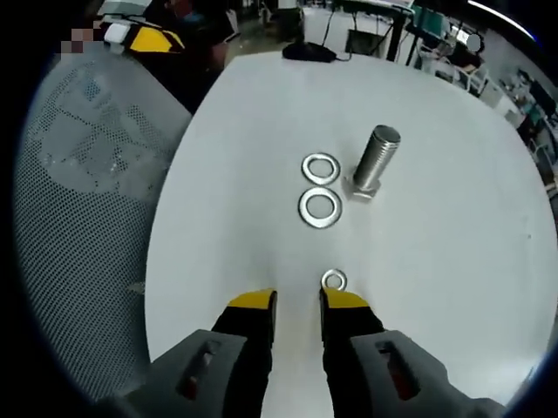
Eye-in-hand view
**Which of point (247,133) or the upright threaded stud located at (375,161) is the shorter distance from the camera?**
The upright threaded stud located at (375,161)

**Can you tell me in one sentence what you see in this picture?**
I see a table with a metal bolt and a few metal rings on it, my gripper's two fingers in the foreground, a grey mesh surface to the left and a cluttered room behind.

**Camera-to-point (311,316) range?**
About 11.6 centimeters

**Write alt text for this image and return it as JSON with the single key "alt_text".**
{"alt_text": "Wrist-camera view of two gripper fingers over a table holding a bolt and several metal rings, with a cluttered room in the background."}

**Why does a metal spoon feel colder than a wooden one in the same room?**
Metal conducts heat away from your skin faster than wood does, so it feels colder even at the same temperature.

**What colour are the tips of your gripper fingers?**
The tips of my gripper fingers are yellow.

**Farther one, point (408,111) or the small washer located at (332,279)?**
Point (408,111)

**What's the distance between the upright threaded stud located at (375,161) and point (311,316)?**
About 11.6 centimeters

